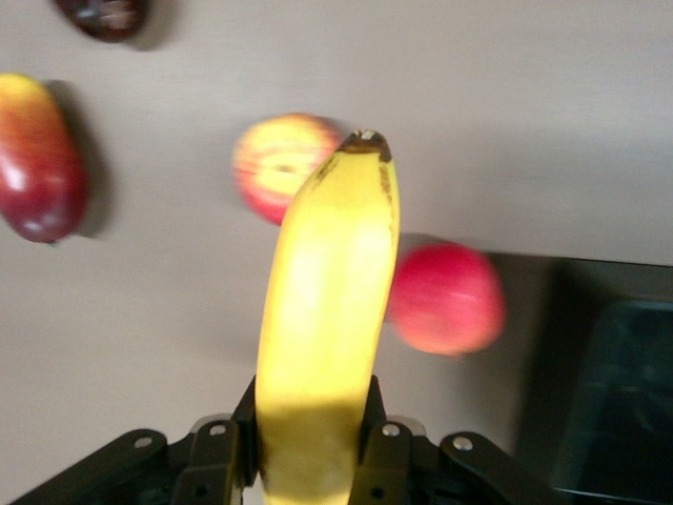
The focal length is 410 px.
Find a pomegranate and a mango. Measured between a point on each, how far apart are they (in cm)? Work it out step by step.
Pomegranate: at (447, 299), depth ≈ 25.8 cm
Mango: at (41, 158), depth ≈ 28.4 cm
Offset in the image plane ≈ 29.4 cm
Depth offset = 28.4 - 25.8 = 2.6 cm
Straight-line distance = √(offset in the image plane² + depth offset²) = √(29.4² + 2.6²) = 29.5 cm
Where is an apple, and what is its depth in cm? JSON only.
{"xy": [282, 165], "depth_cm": 24.9}
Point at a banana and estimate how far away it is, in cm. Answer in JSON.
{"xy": [326, 337], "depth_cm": 11.7}
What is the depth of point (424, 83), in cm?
28.3
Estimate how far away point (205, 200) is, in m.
0.327
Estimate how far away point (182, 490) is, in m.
0.085
